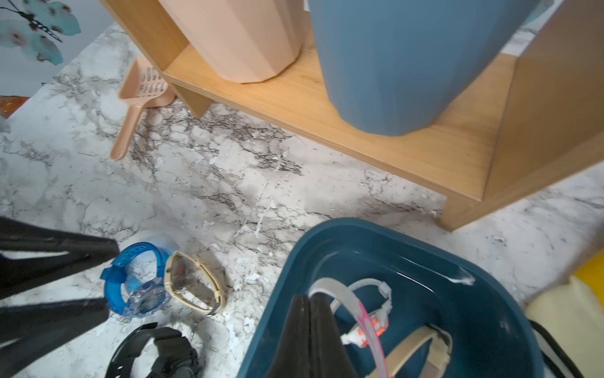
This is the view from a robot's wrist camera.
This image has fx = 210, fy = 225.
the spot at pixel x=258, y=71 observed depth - 0.203 metres
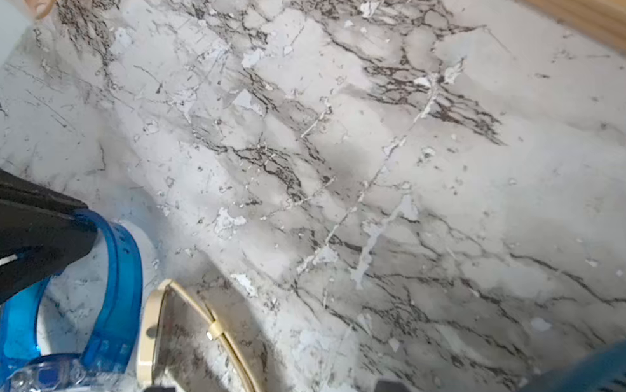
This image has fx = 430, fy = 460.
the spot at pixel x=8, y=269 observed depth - 0.144 metres
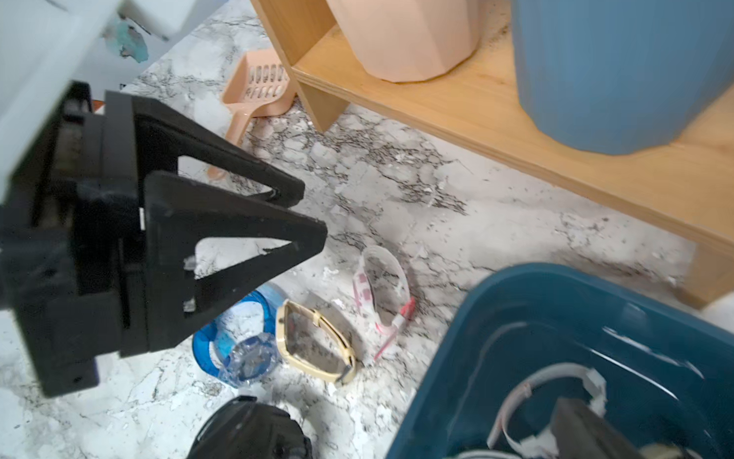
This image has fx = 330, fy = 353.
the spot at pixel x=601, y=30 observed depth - 0.125 metres
